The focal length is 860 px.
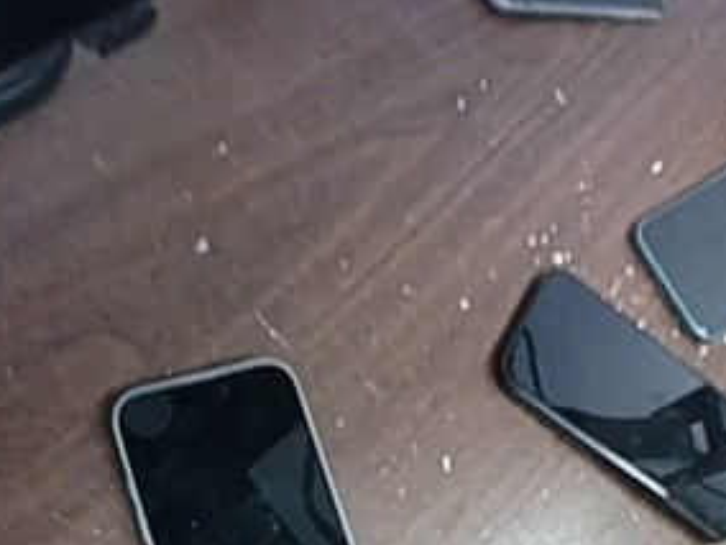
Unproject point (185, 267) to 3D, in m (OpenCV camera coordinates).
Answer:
(-0.070, -0.002, 0.335)

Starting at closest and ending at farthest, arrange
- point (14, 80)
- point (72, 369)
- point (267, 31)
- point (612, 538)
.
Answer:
point (72, 369) → point (14, 80) → point (612, 538) → point (267, 31)

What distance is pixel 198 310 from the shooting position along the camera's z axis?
33.0cm

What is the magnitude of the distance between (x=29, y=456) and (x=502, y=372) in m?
0.20

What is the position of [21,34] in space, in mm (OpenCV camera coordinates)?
(-94, -66, 219)

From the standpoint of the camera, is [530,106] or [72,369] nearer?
[72,369]

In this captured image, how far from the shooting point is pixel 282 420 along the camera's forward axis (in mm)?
319

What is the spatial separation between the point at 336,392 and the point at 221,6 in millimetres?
193

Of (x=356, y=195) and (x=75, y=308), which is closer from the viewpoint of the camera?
(x=75, y=308)

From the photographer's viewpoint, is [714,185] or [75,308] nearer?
[75,308]

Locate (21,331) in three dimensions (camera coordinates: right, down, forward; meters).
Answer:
(-0.125, 0.023, 0.300)

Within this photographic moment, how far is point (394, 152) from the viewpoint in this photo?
0.40 metres

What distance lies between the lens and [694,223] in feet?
1.47

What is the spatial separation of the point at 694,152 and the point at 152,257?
32.5cm

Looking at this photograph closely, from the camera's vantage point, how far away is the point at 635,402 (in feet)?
1.25

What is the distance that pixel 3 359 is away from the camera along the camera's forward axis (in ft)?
0.96

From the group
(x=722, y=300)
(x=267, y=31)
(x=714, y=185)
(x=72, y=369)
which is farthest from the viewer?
(x=714, y=185)

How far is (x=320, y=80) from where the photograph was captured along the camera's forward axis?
40.0 centimetres

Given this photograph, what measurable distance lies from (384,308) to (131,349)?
10.8 cm

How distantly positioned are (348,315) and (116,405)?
0.342ft

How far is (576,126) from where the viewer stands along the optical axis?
452mm

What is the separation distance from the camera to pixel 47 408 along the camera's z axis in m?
0.29

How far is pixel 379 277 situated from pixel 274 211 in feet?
0.17
